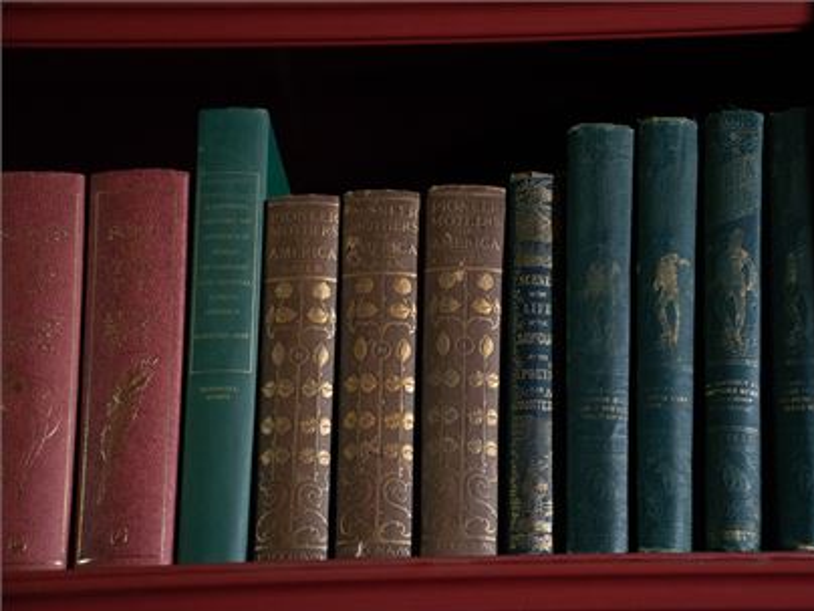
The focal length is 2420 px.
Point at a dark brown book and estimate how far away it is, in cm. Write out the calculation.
Position in the image: (462, 368)
Edge pixels: (458, 553), (466, 186)
Apparent span = √((466 - 458)² + (553 - 186)²) = 367 px
Actual span ≈ 21.5 cm
Depth = focal length · actual span / apparent span = 2420 · 21.5 / 367 = 141.8 cm
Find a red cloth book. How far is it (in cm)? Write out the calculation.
Position in the image: (131, 368)
Edge pixels: (123, 561), (140, 170)
Apparent span = √((140 - 123)² + (561 - 170)²) = 391 px
Actual span ≈ 22.9 cm
Depth = focal length · actual span / apparent span = 2420 · 22.9 / 391 = 141.7 cm
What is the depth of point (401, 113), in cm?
171.2
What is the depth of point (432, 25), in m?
1.472
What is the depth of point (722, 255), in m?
1.432
